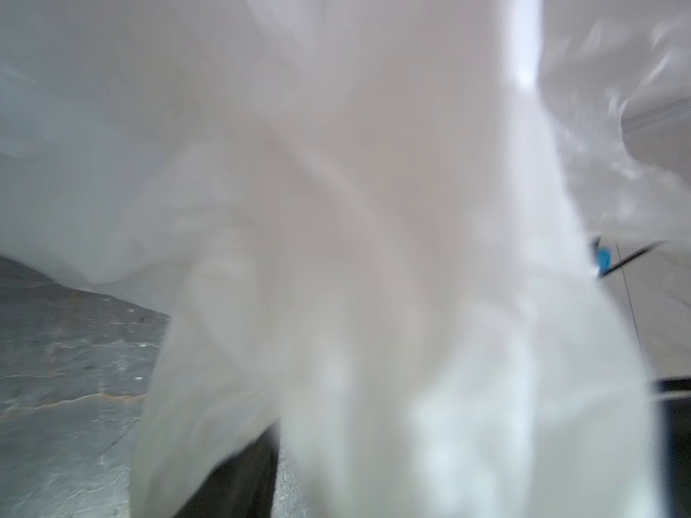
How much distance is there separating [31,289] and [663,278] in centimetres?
92.8

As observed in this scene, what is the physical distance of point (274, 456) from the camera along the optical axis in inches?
2.87

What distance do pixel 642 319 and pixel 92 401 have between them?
2.904ft

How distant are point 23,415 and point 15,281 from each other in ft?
0.21

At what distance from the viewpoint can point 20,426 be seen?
14.7 cm

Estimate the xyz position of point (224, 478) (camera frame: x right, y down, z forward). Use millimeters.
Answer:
(-26, 44, 63)

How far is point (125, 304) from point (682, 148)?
3.049 ft

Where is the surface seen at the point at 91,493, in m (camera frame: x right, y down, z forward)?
(-0.141, 0.121, 0.162)

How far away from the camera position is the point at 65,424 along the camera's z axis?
158mm

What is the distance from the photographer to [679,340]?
0.58 meters

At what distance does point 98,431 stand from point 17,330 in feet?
0.22

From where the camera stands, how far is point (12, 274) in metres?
0.15

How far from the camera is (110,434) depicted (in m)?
0.17

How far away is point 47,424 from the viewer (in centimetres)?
15.3

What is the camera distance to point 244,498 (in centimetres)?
6.2

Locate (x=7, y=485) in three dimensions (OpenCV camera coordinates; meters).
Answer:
(-0.166, 0.104, 0.142)

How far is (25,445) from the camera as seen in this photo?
0.15m
